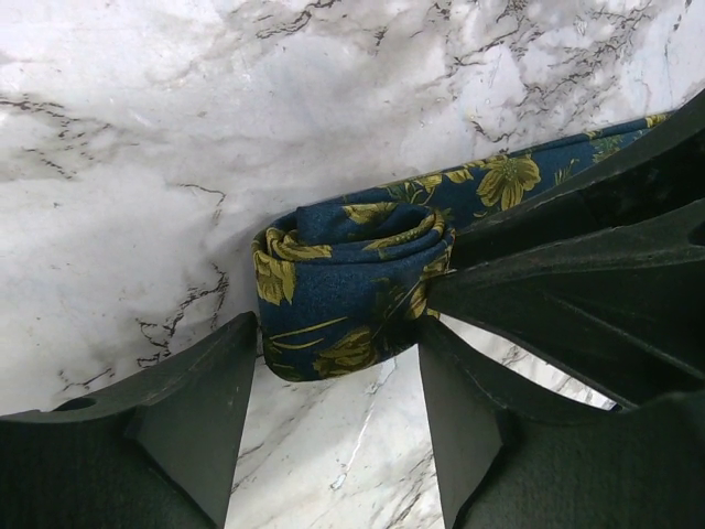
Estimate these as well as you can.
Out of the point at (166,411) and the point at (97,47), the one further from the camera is the point at (97,47).
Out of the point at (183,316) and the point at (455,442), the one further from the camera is the point at (183,316).
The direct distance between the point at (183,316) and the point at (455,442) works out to 9 cm.
